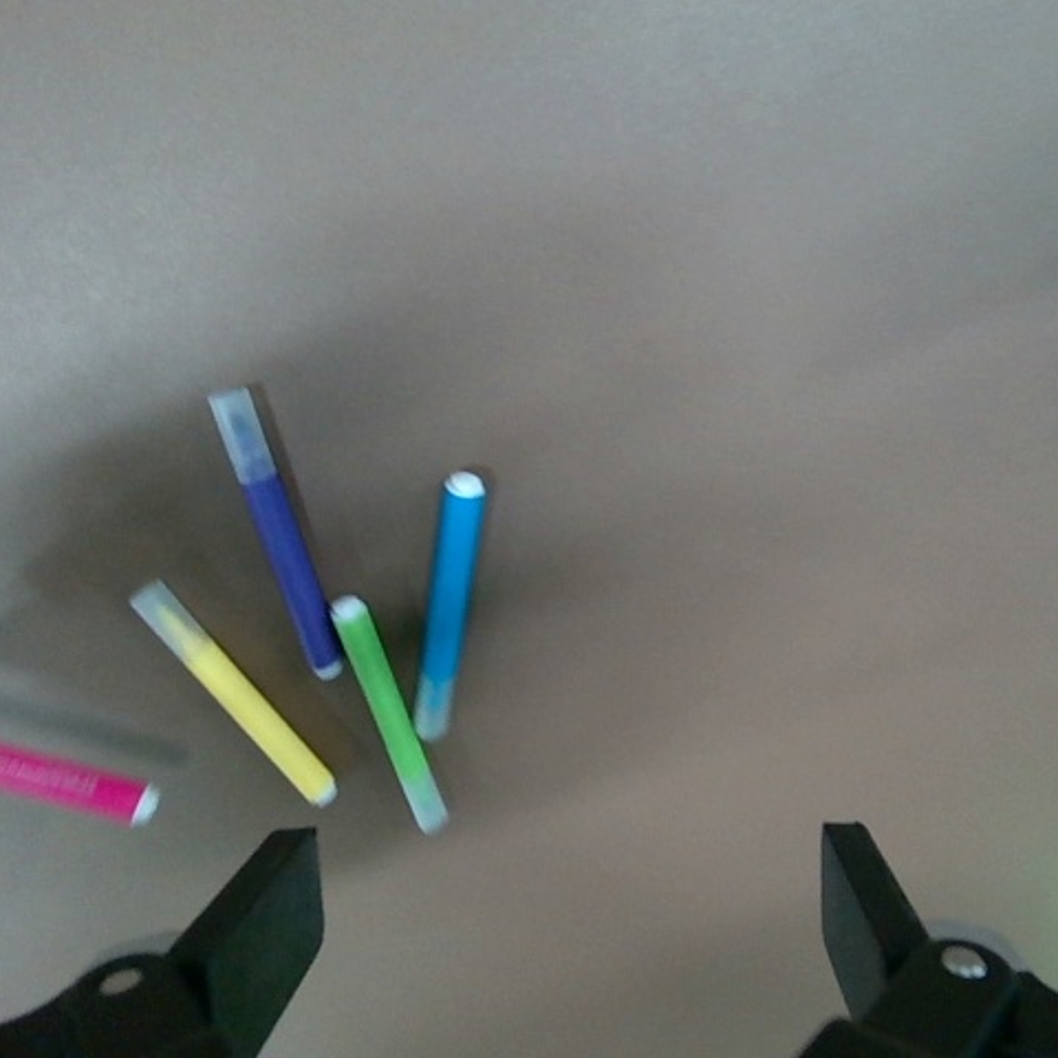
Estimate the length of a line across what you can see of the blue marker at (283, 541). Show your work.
Actual span ≈ 13.2 cm
Endpoints: (227, 391), (334, 678)
Span in pixels = sqrt((334 - 227)^2 + (678 - 391)^2) = 306 px
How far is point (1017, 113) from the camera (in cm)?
29.8
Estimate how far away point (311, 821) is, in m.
0.43
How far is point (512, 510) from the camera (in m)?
0.36
